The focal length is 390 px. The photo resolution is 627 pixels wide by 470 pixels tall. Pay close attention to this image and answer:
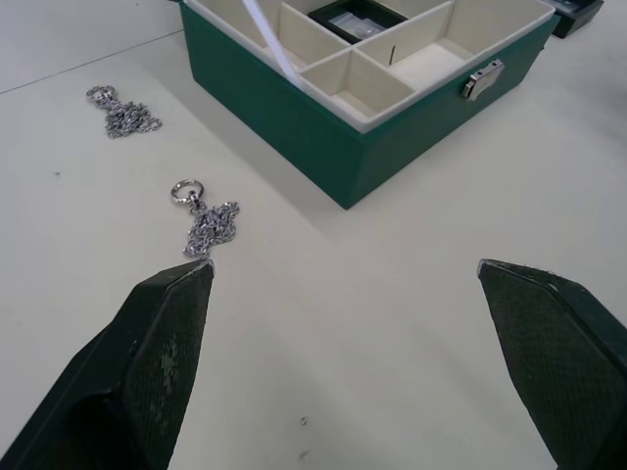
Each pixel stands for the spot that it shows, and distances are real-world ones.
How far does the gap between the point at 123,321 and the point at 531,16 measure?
0.357 m

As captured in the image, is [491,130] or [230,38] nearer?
[230,38]

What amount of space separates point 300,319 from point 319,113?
11.1cm

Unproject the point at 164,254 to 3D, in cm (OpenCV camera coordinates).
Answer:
(-8.5, 1.2, 21.9)

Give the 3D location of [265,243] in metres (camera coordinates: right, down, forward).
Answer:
(-0.028, 0.006, 0.227)

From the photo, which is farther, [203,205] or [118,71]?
[118,71]

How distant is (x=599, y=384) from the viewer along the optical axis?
0.061 meters

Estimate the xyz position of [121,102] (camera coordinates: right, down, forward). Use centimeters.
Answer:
(-13.9, -9.6, 27.8)

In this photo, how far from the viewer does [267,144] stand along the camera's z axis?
0.874ft

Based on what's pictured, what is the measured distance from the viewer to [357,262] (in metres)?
0.225

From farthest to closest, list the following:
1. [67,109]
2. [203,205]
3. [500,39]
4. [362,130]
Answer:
[500,39], [67,109], [203,205], [362,130]

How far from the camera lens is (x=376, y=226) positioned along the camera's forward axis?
0.789 feet

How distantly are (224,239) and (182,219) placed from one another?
0.030 m

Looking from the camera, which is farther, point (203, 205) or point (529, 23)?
point (529, 23)

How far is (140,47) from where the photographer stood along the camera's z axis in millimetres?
315

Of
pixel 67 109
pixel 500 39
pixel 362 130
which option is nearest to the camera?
pixel 362 130

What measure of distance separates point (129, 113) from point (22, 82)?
9.4 cm

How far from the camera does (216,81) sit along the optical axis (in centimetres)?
27.2

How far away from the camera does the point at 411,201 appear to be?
25.3cm

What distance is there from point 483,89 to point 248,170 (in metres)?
0.162

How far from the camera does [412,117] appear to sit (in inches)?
8.45

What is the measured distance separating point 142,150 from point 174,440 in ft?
0.735

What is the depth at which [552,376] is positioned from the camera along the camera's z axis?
72 mm
